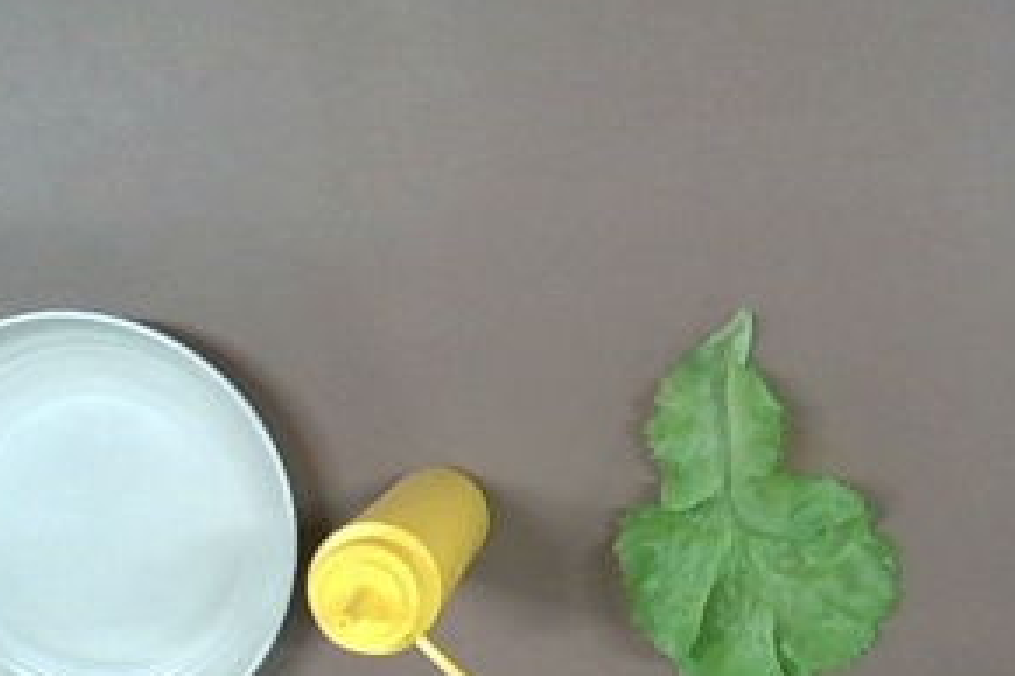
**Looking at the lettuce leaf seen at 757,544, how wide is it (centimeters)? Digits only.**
9.9

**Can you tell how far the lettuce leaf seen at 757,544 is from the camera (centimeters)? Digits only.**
59.0

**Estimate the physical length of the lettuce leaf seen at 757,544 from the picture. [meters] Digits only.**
0.141

